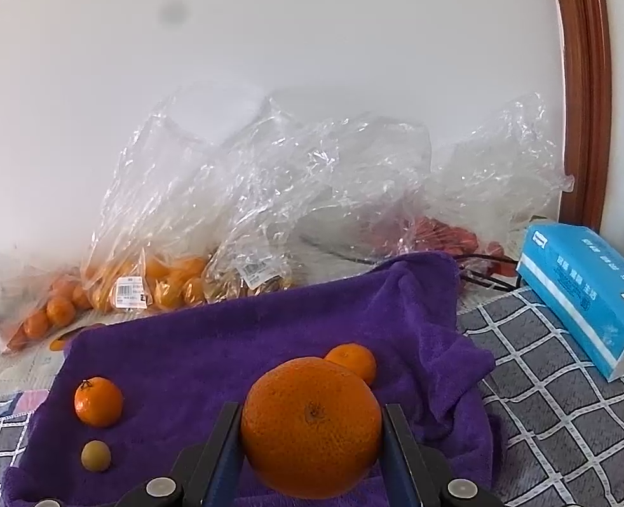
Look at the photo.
- Which is more close to camera, pixel column 424, row 128 or pixel column 230, row 2?
= pixel column 424, row 128
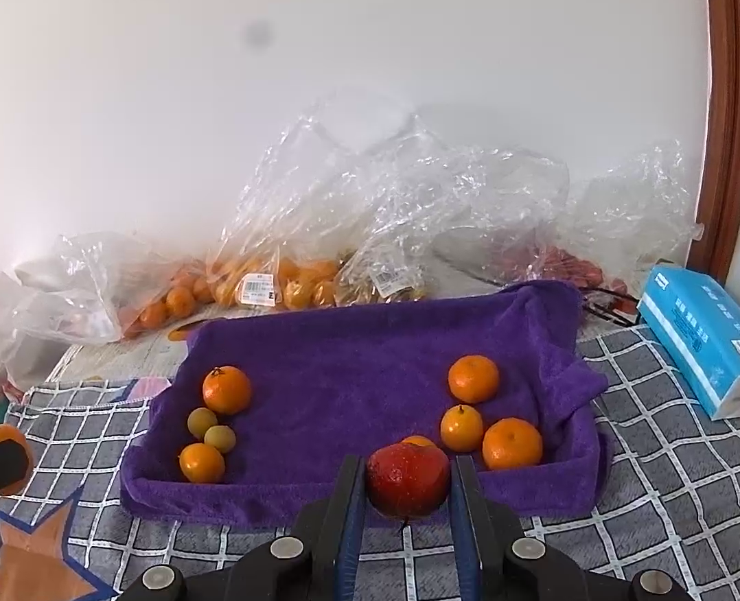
- Which is more close to camera, pixel column 352, row 521 or pixel column 371, row 542?
= pixel column 352, row 521
